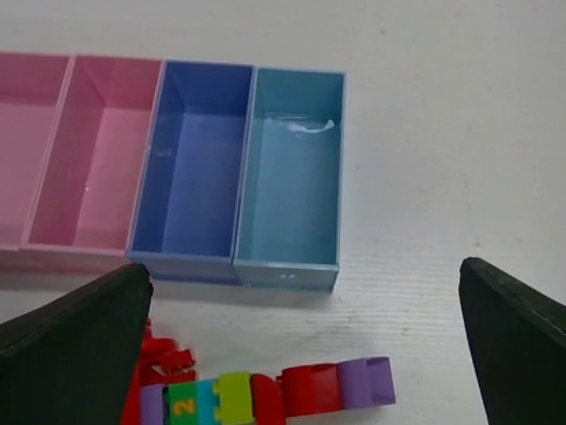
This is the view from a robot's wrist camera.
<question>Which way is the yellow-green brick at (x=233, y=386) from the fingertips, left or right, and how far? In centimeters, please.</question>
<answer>left: 5.1 cm</answer>
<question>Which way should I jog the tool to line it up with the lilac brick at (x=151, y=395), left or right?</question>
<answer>left</answer>
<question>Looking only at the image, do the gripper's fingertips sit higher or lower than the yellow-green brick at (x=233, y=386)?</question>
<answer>higher</answer>
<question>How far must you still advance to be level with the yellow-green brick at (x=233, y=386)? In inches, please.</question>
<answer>roughly 1.9 in</answer>
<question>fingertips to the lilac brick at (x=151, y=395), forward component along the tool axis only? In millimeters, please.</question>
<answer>roughly 49 mm</answer>
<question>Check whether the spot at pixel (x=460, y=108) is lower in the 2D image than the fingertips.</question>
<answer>no</answer>
